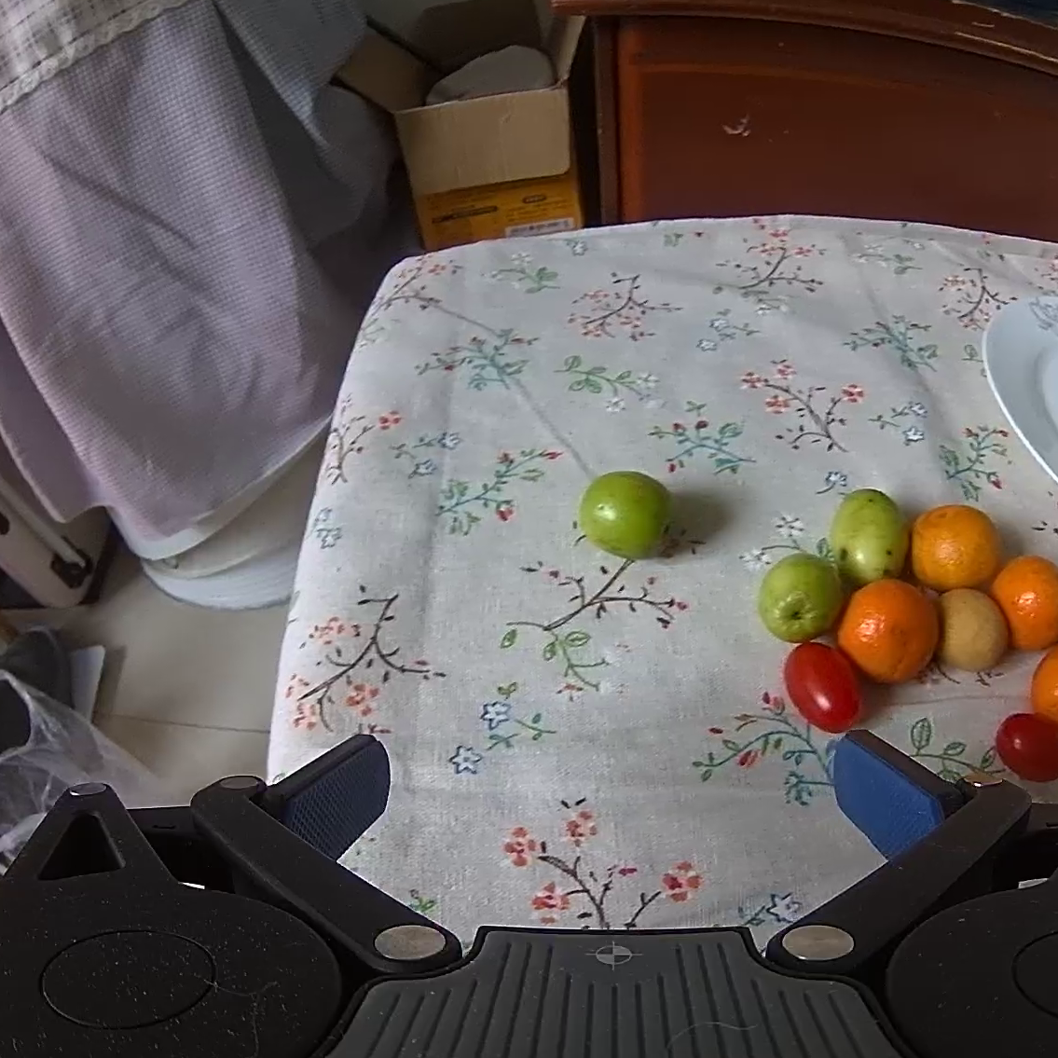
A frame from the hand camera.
How broad is the green fruit seen at (626, 506)? Answer in centimeters. Answer in JSON. Answer: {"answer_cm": 2.9}
What is the distance between the camera and the floral cloth seen at (585, 721)? Answer in centimeters. Answer in JSON. Answer: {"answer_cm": 20.6}
Is the green fruit seen at (626, 506) nearer to the camera than the cardboard box seen at (492, 170), or the other way round? Answer in JSON. Answer: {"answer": "green fruit"}
